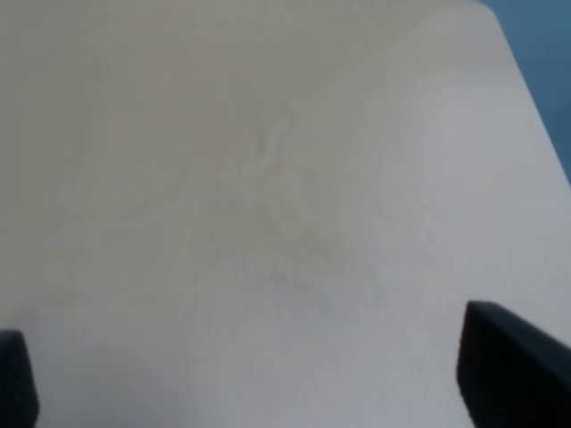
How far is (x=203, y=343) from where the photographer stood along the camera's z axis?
0.376 metres

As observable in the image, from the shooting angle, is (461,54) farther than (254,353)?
Yes

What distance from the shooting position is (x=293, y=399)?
0.358 meters

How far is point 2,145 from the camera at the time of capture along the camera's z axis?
457 millimetres

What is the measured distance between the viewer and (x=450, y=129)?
1.617 feet

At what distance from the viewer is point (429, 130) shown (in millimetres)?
492

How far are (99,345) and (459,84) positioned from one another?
0.392 metres

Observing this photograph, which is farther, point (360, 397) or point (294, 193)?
point (294, 193)

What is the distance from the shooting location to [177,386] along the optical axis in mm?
359

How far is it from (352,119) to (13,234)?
294 mm

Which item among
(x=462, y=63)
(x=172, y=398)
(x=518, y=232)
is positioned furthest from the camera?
(x=462, y=63)

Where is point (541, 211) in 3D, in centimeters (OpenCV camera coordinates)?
(20.4, -1.1, 44.9)

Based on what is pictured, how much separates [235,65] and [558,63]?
48.4 cm

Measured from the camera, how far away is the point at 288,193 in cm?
44.7

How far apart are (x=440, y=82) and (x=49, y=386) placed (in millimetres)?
418

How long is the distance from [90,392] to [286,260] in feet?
0.526

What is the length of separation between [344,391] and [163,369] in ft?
0.396

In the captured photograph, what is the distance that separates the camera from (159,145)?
1.533 feet

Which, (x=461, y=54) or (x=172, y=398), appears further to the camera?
(x=461, y=54)

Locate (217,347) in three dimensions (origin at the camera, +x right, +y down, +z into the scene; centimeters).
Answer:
(-5.0, 8.3, 37.5)

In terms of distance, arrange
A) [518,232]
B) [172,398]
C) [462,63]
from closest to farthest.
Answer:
[172,398] < [518,232] < [462,63]

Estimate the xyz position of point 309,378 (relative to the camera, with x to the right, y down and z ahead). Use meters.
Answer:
(0.012, 0.102, 0.366)

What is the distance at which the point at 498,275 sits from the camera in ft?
1.362
